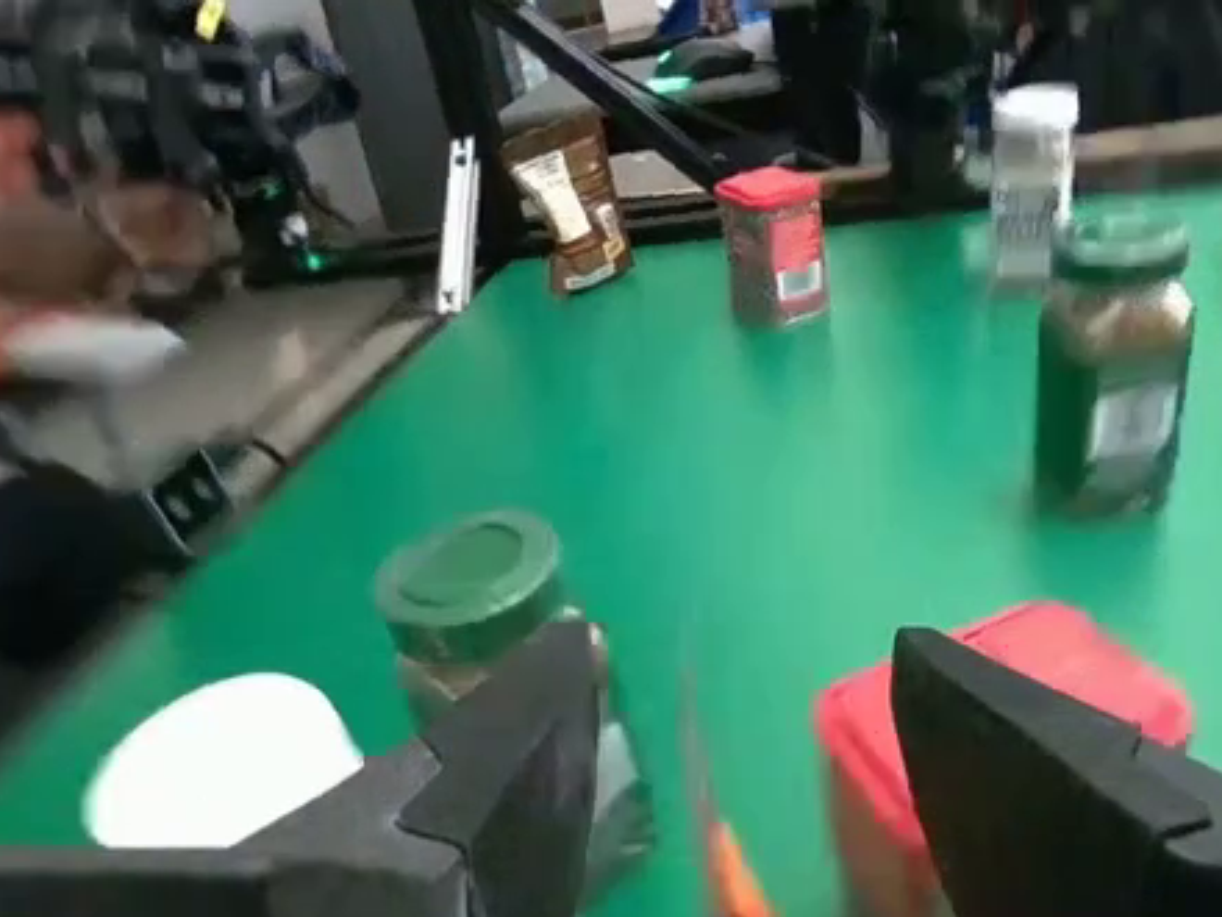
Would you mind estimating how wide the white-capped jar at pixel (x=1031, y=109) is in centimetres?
For the white-capped jar at pixel (x=1031, y=109), the width is 4.2 centimetres.
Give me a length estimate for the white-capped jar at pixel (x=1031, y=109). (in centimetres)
The physical length of the white-capped jar at pixel (x=1031, y=109) comes to roughly 11.1 centimetres.
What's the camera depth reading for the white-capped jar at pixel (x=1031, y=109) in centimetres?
In camera coordinates, the white-capped jar at pixel (x=1031, y=109) has a depth of 50.4 centimetres.
